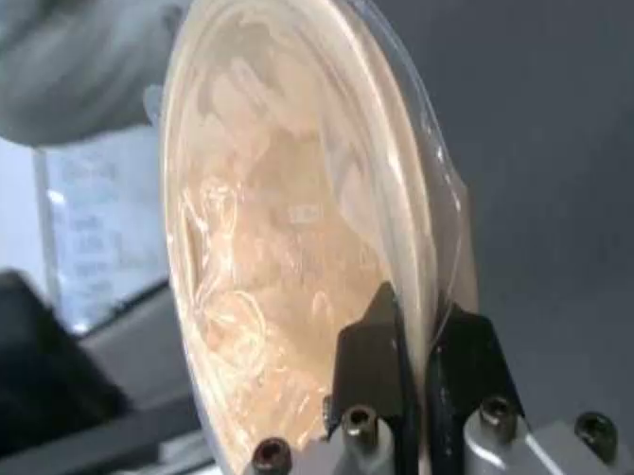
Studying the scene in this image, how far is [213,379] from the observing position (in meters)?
0.22

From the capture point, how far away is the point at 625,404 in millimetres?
213

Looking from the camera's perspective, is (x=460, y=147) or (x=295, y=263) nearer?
(x=295, y=263)

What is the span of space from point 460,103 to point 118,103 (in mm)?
1218

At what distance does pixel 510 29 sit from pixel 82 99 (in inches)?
49.95

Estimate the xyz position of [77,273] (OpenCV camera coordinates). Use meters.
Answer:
(-1.423, 0.171, 2.907)

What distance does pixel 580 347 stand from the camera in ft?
0.78

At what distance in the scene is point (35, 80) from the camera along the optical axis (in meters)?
1.23

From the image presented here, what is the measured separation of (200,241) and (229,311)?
0.097 ft

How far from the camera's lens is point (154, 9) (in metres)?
1.30

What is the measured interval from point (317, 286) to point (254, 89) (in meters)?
0.07

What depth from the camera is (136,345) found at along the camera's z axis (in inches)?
60.86

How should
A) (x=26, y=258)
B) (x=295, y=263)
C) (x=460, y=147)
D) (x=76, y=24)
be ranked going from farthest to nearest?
(x=26, y=258), (x=76, y=24), (x=460, y=147), (x=295, y=263)

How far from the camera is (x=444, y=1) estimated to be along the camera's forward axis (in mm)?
320

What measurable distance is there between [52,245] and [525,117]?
3.17m

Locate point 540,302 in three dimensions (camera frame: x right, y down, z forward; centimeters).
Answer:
(13.8, 3.0, 26.7)

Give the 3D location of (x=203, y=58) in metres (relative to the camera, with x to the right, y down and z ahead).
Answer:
(-0.045, -0.055, 0.197)

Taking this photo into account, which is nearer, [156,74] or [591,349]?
[591,349]

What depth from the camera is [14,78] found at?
3.989ft

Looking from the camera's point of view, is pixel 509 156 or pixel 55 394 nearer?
pixel 509 156

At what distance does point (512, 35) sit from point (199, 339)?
0.21 metres

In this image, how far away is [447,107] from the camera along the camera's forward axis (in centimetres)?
33.8

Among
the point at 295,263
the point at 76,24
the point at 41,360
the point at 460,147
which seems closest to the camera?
the point at 295,263
